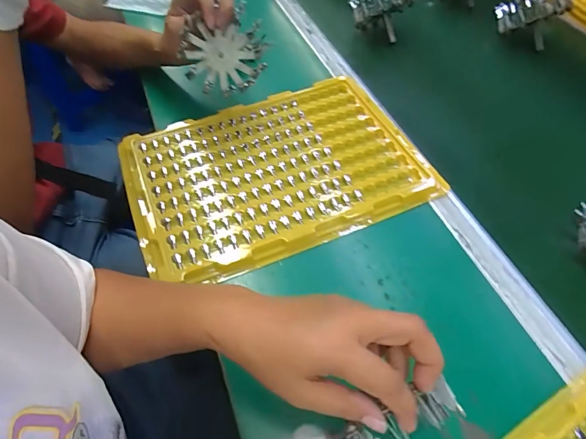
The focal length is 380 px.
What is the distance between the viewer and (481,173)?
1.966ft

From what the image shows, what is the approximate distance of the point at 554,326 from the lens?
40.3 cm

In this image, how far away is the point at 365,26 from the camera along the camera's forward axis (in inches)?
27.64

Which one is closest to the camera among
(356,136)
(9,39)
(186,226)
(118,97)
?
(9,39)

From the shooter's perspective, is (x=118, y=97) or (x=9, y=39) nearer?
(x=9, y=39)

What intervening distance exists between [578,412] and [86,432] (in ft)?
1.280

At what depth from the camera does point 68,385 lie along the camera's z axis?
0.734 ft

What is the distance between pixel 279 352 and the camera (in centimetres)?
24.2

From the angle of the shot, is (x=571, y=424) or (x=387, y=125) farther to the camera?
(x=387, y=125)

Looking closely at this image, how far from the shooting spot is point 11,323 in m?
0.197

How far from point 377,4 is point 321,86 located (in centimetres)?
18.9

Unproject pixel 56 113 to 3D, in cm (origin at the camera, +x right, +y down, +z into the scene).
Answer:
(-100.7, -45.0, 156.5)

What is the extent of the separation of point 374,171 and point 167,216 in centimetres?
26.8

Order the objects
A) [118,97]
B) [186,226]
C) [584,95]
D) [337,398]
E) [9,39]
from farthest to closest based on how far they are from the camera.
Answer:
[118,97], [584,95], [186,226], [9,39], [337,398]

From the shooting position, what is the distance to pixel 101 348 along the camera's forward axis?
31.4cm

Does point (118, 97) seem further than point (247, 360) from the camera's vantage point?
Yes

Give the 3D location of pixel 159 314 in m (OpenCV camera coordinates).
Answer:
(-0.107, 0.075, 0.296)

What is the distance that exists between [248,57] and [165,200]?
0.213 m

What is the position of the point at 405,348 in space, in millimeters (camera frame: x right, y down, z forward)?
(72, 83, 245)

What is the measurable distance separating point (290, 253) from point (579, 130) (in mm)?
478

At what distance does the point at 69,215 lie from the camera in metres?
0.594

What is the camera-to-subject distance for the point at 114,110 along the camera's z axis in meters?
1.569

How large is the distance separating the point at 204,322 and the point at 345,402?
111mm
